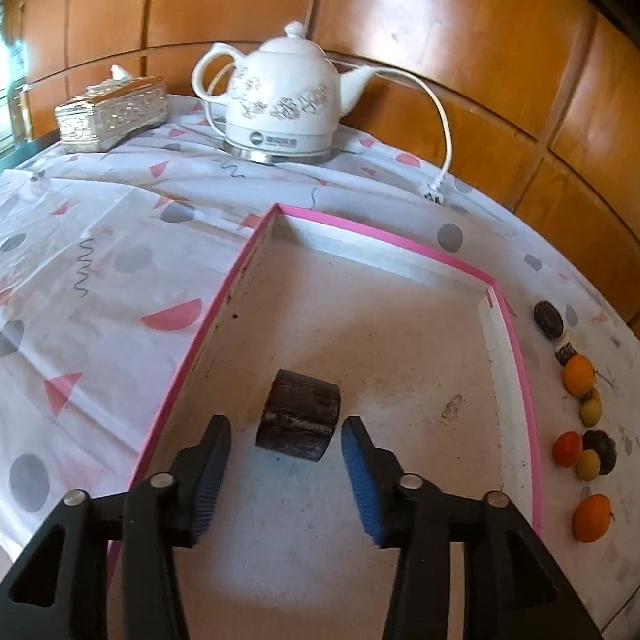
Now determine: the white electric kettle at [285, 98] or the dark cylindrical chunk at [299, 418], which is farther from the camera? the white electric kettle
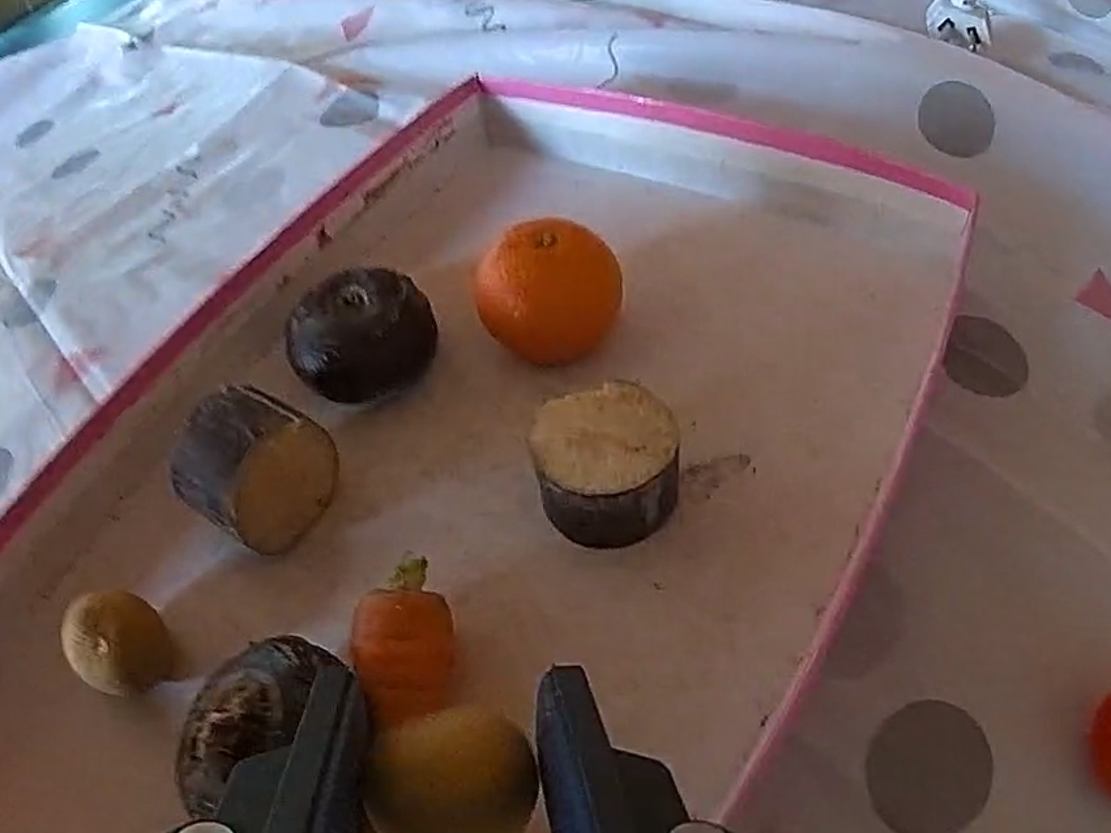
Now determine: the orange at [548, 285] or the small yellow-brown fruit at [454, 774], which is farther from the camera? the orange
